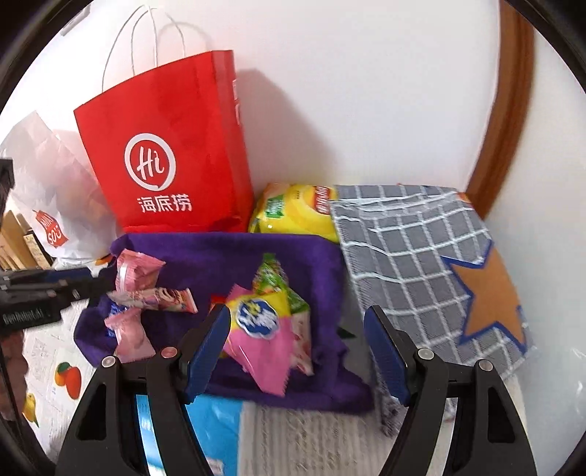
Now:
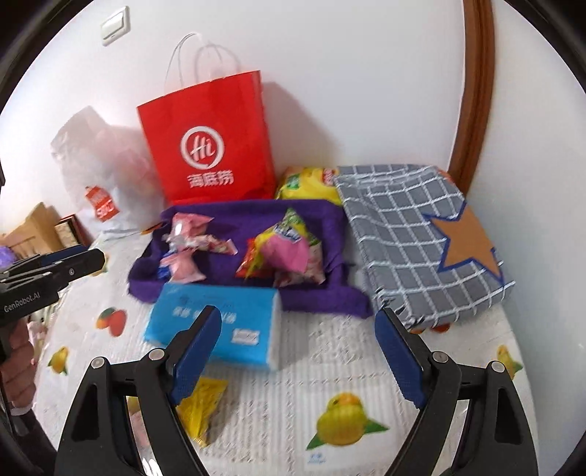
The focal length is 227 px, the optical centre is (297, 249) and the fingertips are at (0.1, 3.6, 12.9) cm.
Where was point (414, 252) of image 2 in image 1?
[432, 319]
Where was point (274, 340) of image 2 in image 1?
[245, 456]
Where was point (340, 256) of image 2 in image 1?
[336, 338]
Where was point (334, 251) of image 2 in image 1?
[327, 327]
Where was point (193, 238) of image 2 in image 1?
[140, 294]
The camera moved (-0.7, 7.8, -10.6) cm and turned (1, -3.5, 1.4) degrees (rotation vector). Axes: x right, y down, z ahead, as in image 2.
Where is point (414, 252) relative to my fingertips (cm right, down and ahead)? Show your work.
Match in image 1: (432, 319)
Lens distortion: too large to triangulate
Depth ≈ 31.5 cm
Right of the camera ≈ 18.0 cm
Down from the camera ≈ 0.5 cm
From the fingertips = (right, down, depth) - fingertips = (18.0, 0.5, 31.5) - (0.1, 3.6, 12.9) = (17.9, -3.1, 18.6) cm
Between the fingers? no
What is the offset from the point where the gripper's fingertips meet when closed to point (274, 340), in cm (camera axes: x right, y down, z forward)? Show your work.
Match in image 1: (245, 456)
Lens distortion: too large to triangulate
Depth ≈ 22.2 cm
Right of the camera ≈ -2.4 cm
Down from the camera ≈ 9.5 cm
From the fingertips = (right, down, depth) - fingertips = (-2.4, 9.5, 22.2) - (0.1, 3.6, 12.9) = (-2.5, 5.9, 9.3) cm
Between the fingers? no
